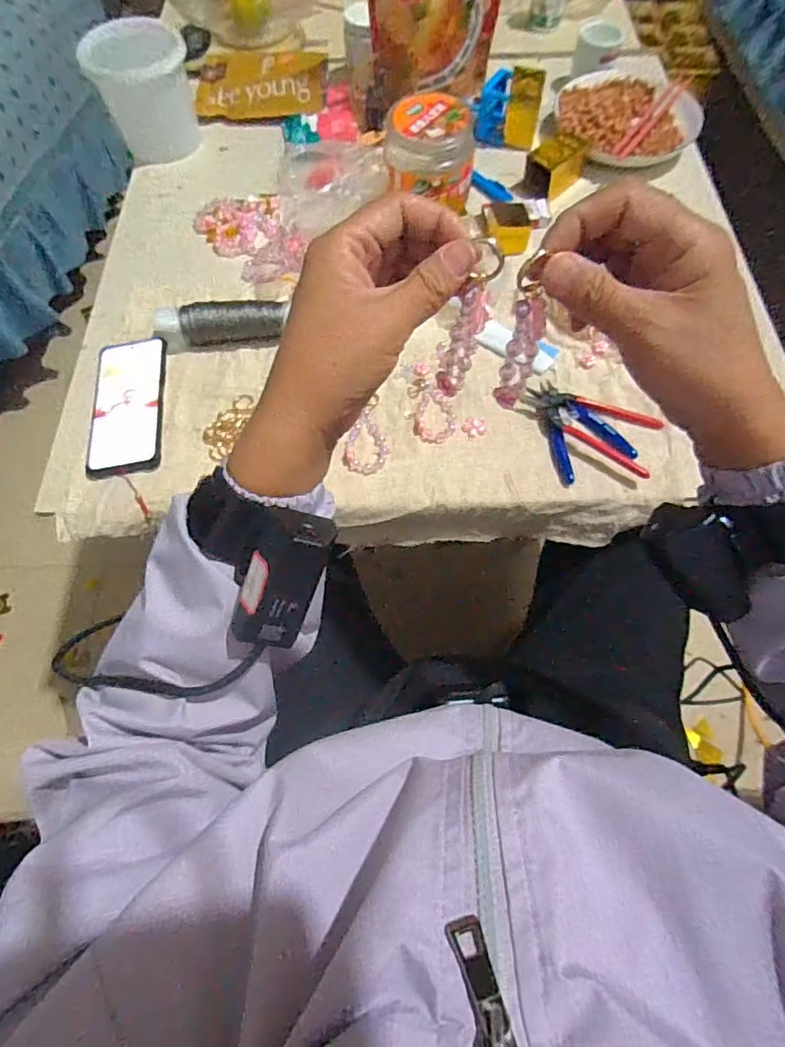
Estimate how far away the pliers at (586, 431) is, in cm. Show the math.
Edges: (538, 395), (646, 476)
Real size parallel to the image plane ≈ 14.0 cm
Apparent size = sqrt((646 - 538)^2 + (476 - 395)^2) = 135 px
Focal length ≈ 520 px
Depth = focal length * real size / apparent size = 520 * 14.0 / 135 = 53.9 cm
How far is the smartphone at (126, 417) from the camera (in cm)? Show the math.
Edges: (129, 342), (122, 475)
Real size parallel to the image plane ≈ 13.9 cm
Apparent size = sqrt((129 - 122)^2 + (475 - 342)^2) = 133 px
Depth = focal length * real size / apparent size = 520 * 13.9 / 133 = 54.3 cm
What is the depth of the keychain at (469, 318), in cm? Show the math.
Edges: (494, 241), (446, 396)
Real size parallel to the image plane ≈ 9.0 cm
Apparent size = sqrt((494 - 446)^2 + (396 - 241)^2) = 162 px
Depth = focal length * real size / apparent size = 520 * 9.0 / 162 = 28.9 cm
